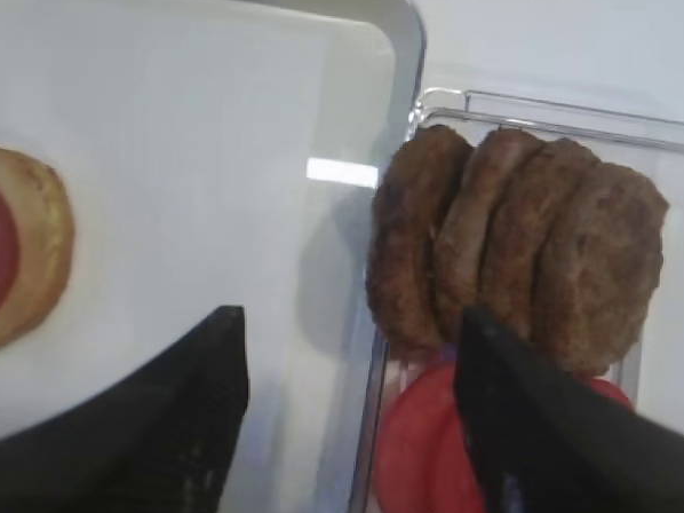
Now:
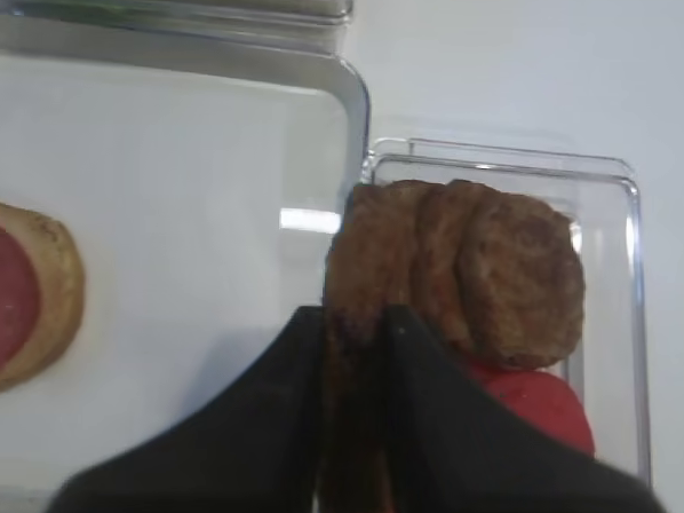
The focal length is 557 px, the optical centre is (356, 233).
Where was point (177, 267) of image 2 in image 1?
[184, 226]
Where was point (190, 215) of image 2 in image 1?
[201, 165]
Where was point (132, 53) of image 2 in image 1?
out of view
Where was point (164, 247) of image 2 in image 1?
[168, 201]
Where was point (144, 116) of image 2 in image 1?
[151, 40]
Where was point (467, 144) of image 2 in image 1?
[535, 100]
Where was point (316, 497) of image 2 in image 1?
moved
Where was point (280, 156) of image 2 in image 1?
[311, 100]
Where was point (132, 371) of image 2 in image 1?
[127, 343]
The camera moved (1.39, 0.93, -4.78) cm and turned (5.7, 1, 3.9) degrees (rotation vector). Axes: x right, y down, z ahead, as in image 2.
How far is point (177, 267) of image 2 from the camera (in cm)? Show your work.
Same point in image 1: (184, 226)
Lens distortion: small
With the camera's turn undone = (184, 226) rotated by (-5.7, -1, -3.9) degrees = (174, 294)
Shift in y = 294 - 267 = 27 px
Pixels from centre = 294 - 233 = 61 px
Depth = (focal length × move down - pixels from centre × move ahead) / shift = (557 × 0.93 - 61 × (-4.78)) / 27 = (518.01 - (-291.58)) / 27 = 809.59 / 27 = 30.0 cm
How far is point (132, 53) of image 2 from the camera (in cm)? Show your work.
Same point in image 1: out of view, so can't triangulate
Depth by eye ≈ 31.2 cm
